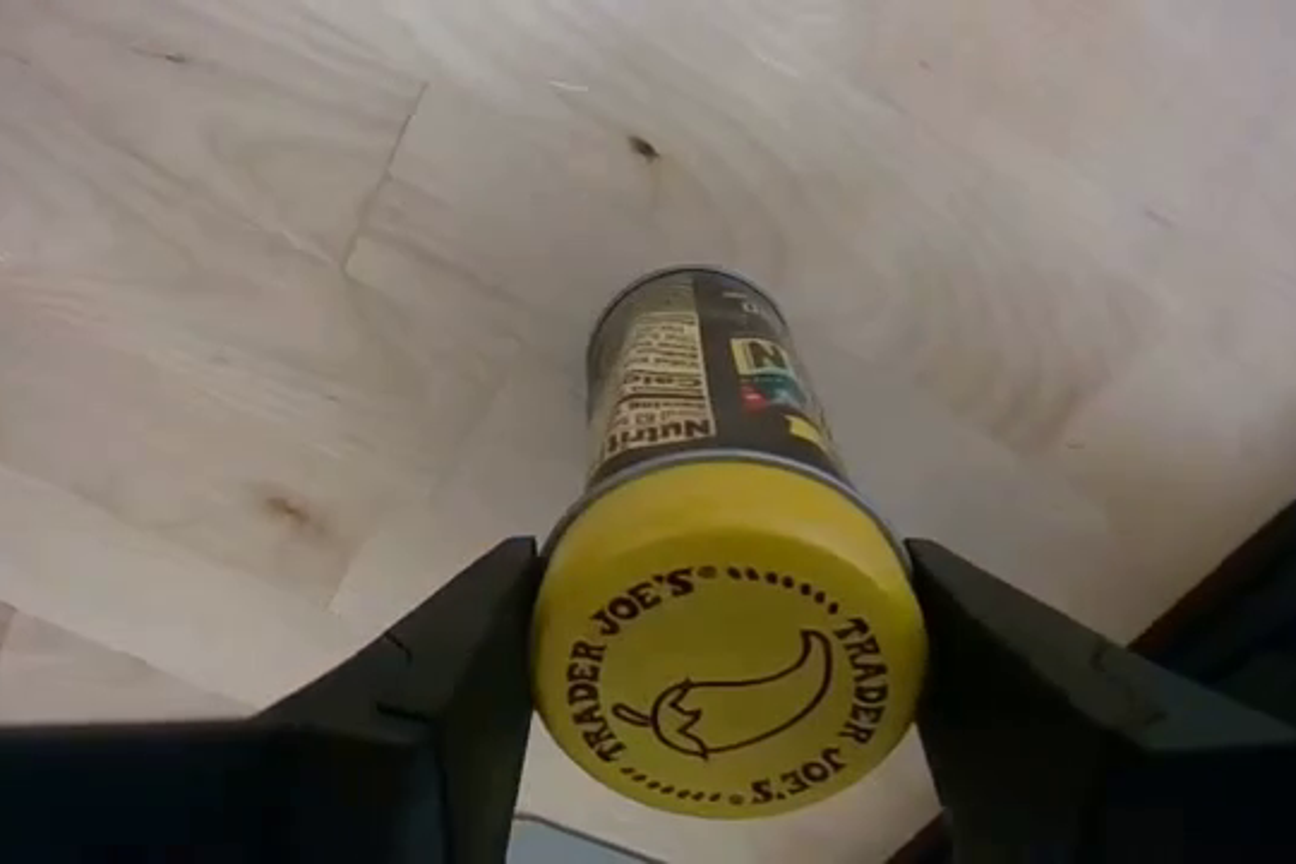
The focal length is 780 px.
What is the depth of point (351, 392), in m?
0.19
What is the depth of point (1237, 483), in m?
0.20
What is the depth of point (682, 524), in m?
0.08
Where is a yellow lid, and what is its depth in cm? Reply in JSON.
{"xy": [733, 646], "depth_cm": 8.7}
